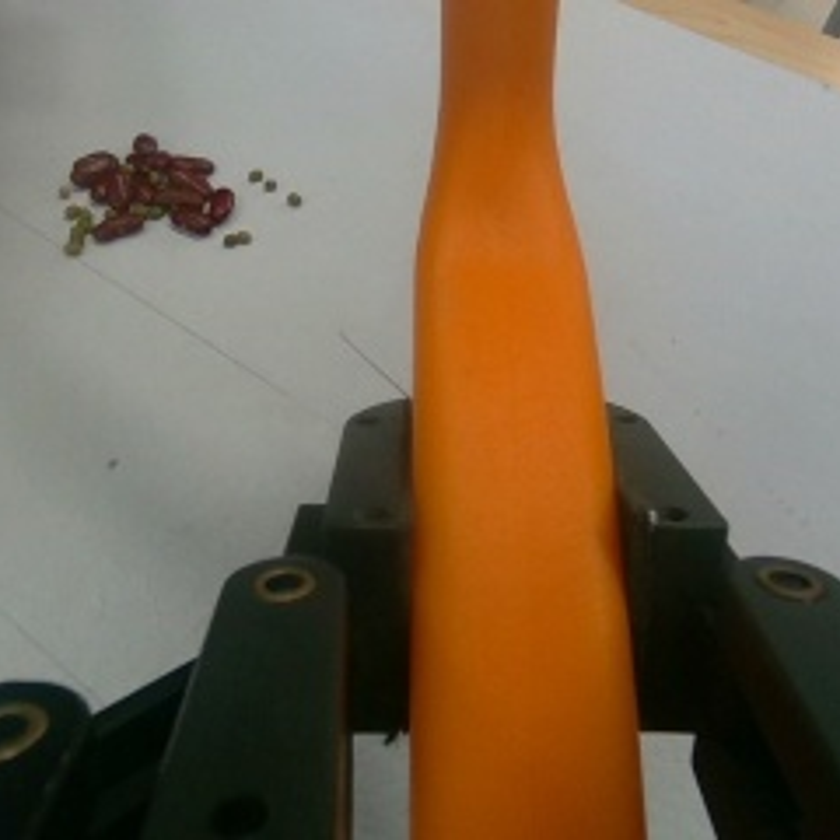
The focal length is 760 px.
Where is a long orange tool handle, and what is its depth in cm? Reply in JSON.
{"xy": [523, 673], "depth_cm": 7.4}
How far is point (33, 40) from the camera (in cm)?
32.0
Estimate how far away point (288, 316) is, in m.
0.24
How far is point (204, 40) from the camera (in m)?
0.33
